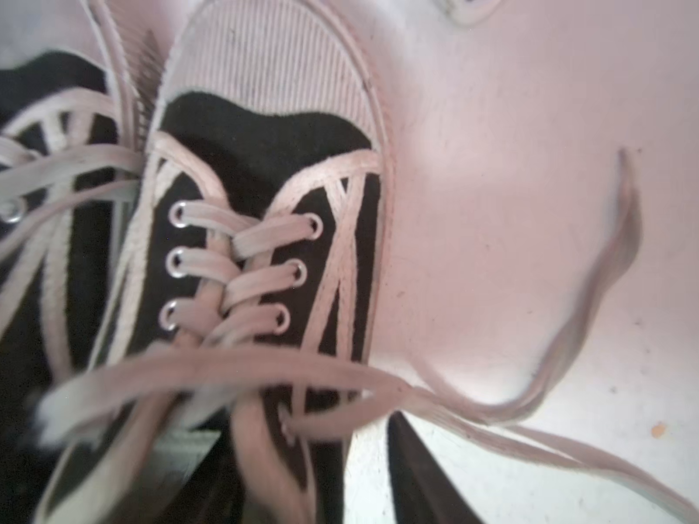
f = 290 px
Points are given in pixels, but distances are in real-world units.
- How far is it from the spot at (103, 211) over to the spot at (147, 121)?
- 1.4 in.
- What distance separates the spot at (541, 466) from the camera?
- 6.0 in.
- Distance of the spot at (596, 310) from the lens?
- 5.9 in.
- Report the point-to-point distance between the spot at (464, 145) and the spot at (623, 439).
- 6.0 in.
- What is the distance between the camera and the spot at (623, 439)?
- 6.1 in.
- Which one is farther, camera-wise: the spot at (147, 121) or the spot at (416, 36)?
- The spot at (416, 36).
